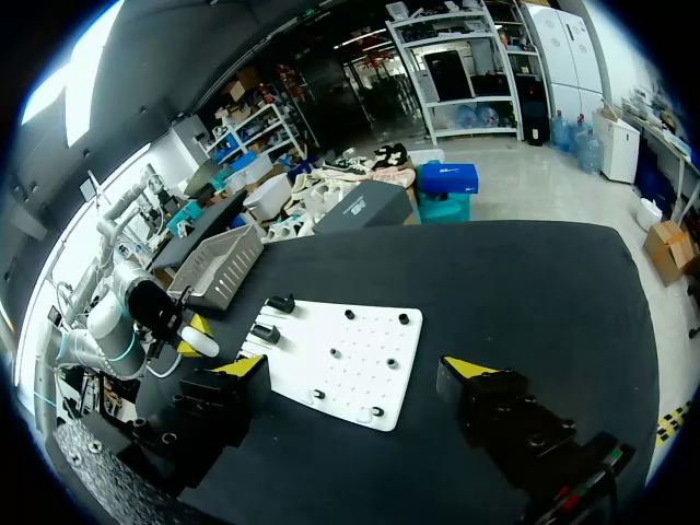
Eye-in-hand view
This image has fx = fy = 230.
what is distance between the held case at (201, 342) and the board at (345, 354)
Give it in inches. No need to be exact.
7in

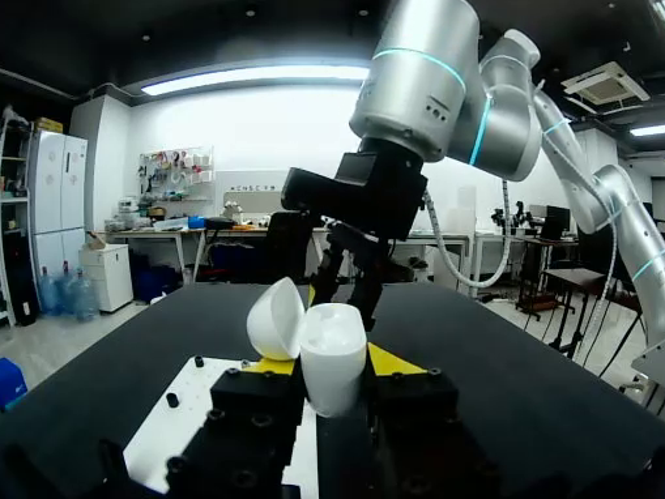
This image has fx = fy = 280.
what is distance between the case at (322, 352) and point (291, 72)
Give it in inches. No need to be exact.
120in

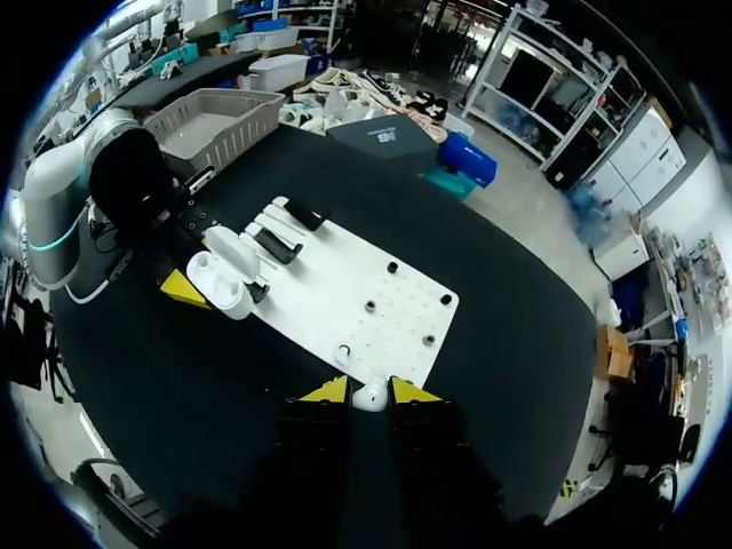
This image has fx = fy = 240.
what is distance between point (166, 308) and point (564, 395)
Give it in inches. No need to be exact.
25in

